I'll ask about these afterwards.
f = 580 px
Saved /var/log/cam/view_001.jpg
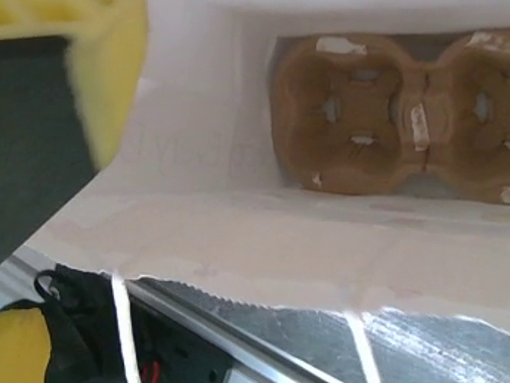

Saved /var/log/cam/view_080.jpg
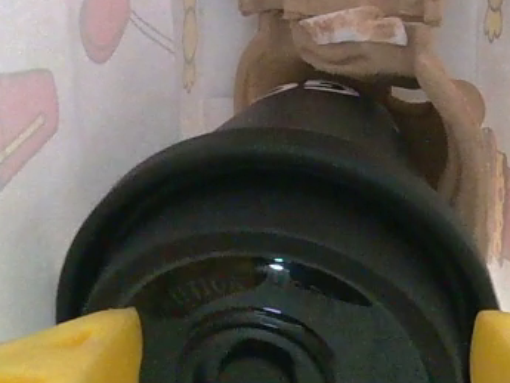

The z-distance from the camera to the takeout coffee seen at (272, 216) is 8.8 cm.
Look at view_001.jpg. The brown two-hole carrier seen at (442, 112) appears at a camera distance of 34.5 cm.
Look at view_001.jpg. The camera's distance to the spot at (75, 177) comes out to 12.9 cm.
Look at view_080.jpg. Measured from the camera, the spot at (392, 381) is 9.3 cm away.
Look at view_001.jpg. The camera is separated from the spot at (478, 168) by 35.6 cm.
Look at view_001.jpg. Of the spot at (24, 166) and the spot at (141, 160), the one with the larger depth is the spot at (141, 160).
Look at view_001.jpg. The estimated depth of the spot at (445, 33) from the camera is 33.8 cm.
